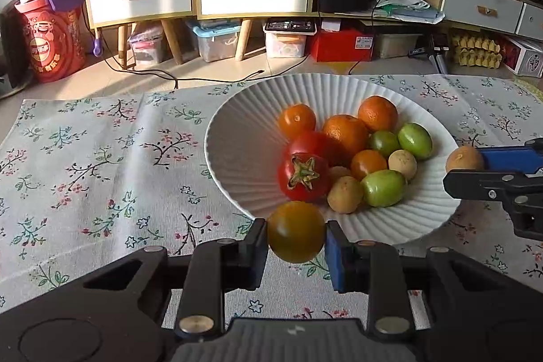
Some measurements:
Query: I want to know how far the ribbed white plate is from the camera.
Result: Approximately 0.264 metres
Query: With the gripper opened to 0.04 metres, will the yellow-green tomato seen at (383,187) fit between the fingers?
Result: Yes
Query: Range to the yellow-green tomato seen at (383,187)?
Result: Approximately 0.222 metres
Query: Report the point-to-point distance between the ribbed white plate seen at (246,143) and the yellow-green tomato seen at (383,187).
Result: Approximately 0.112 metres
